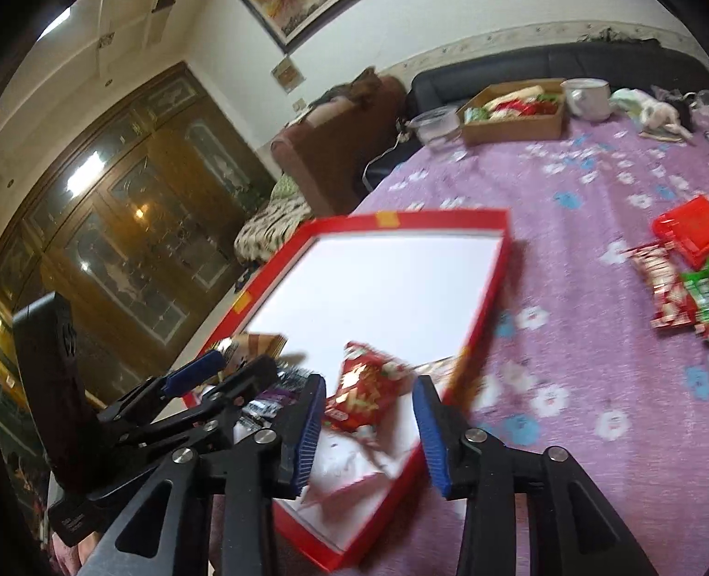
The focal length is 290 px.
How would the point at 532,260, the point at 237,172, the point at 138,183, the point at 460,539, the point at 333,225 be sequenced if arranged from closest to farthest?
1. the point at 460,539
2. the point at 532,260
3. the point at 333,225
4. the point at 138,183
5. the point at 237,172

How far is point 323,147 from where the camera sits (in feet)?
3.99

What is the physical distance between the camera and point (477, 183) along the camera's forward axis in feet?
0.96

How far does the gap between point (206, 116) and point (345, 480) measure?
3.49 m

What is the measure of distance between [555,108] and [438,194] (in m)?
0.28

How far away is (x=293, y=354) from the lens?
0.24 meters

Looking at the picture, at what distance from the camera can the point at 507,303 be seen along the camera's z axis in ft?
0.56

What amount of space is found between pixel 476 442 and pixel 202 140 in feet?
11.08

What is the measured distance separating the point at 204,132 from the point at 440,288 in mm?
3313

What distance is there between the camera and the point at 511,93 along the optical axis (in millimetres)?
457

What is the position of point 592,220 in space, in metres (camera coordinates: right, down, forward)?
(0.195, -0.061, 0.170)

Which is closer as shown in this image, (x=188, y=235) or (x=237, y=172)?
(x=188, y=235)

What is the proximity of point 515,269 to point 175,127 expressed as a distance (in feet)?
10.99

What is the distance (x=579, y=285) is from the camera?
0.15m

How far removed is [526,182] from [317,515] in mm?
345

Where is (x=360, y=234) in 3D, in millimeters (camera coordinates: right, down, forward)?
(6, -61, 319)

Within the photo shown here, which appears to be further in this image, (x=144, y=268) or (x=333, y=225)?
(x=144, y=268)

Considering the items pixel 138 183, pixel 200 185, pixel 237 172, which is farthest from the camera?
pixel 237 172

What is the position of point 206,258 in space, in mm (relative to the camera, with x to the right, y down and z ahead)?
(-1568, -333, 2728)

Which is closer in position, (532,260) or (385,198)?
(532,260)

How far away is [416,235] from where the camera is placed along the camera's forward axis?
0.27 meters

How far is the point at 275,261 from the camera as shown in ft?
1.13

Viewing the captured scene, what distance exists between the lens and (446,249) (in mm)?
232
